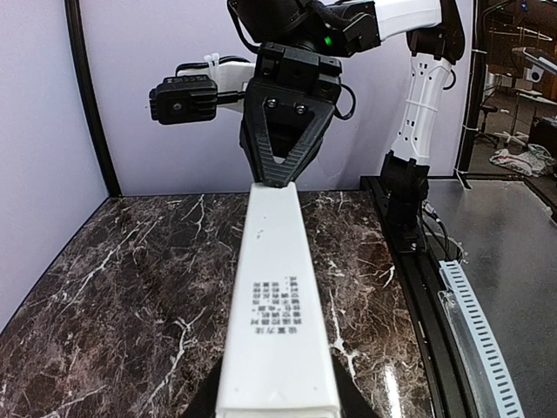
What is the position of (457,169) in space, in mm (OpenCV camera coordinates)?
(516, -114, 714)

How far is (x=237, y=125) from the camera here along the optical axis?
721mm

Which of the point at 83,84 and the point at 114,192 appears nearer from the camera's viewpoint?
the point at 83,84

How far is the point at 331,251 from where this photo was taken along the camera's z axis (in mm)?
533

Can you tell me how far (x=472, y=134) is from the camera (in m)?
0.648

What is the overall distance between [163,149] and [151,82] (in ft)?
0.613

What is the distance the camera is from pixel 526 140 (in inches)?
116.27

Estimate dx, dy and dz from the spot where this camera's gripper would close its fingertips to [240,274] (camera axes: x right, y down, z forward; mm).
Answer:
(-13, -31, 13)

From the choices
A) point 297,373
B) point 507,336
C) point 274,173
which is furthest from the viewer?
point 507,336

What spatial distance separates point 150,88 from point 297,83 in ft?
2.019

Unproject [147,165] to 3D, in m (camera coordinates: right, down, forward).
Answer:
(-0.354, -0.127, 0.799)

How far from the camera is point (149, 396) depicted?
0.310 meters

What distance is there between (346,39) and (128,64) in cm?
62.5

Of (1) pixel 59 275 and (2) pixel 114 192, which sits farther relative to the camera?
(2) pixel 114 192

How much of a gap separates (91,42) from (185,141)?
395 millimetres

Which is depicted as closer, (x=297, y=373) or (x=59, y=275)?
(x=297, y=373)

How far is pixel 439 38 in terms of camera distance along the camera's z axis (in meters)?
0.371

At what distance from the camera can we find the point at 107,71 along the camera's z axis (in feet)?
2.148

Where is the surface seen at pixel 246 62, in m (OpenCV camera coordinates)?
(-0.020, -0.121, 0.224)

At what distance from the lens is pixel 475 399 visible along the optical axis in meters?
0.259

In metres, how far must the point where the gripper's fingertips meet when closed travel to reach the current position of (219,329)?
0.342

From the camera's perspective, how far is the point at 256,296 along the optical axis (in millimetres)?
94

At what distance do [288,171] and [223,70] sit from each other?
0.342 ft

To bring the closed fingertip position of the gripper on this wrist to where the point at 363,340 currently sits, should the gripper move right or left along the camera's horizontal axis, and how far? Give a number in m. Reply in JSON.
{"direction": "right", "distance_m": 0.123}

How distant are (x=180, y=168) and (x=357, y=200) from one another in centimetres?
47.5

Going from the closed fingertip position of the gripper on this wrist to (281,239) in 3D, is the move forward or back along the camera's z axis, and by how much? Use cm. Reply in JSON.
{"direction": "forward", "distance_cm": 3.4}

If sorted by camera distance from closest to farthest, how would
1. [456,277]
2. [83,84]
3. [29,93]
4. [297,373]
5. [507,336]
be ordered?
1. [297,373]
2. [507,336]
3. [456,277]
4. [29,93]
5. [83,84]
